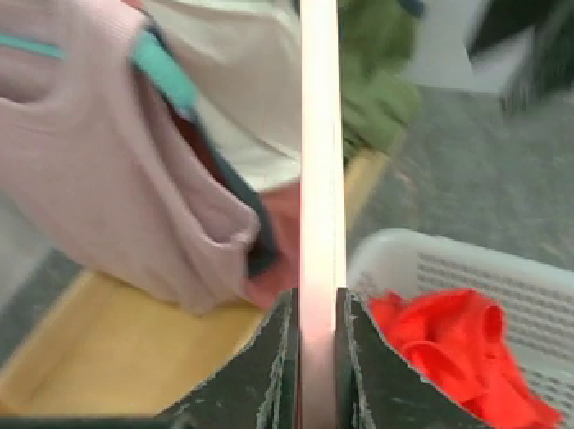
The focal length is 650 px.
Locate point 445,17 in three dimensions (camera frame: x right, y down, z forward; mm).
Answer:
(212, -264, 850)

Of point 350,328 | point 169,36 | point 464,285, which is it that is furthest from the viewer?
point 169,36

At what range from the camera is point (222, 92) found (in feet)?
2.219

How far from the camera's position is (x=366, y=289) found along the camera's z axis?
23.85 inches

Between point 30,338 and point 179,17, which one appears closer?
point 179,17

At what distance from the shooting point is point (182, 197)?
0.446 m

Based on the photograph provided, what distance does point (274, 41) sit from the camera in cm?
58.5

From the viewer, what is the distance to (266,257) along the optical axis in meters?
0.560

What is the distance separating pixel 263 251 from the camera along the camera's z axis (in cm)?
55.3

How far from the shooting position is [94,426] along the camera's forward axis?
0.036 metres

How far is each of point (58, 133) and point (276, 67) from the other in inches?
9.61

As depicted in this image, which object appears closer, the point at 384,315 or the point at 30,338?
the point at 384,315

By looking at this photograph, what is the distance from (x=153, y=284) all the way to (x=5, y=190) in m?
0.150

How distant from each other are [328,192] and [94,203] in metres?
0.401

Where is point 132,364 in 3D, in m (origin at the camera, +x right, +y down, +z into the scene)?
(-0.164, 0.160, 0.693)

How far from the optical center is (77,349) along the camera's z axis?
0.719 m

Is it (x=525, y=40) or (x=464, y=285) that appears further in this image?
(x=464, y=285)

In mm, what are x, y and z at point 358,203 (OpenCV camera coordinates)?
(86, -12, 766)

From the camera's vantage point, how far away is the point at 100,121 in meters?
0.392

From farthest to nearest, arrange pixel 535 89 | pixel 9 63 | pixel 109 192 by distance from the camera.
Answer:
pixel 109 192 → pixel 9 63 → pixel 535 89

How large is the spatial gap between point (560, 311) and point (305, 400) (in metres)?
0.502

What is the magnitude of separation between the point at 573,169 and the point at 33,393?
659 millimetres

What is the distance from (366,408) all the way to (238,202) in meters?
0.386
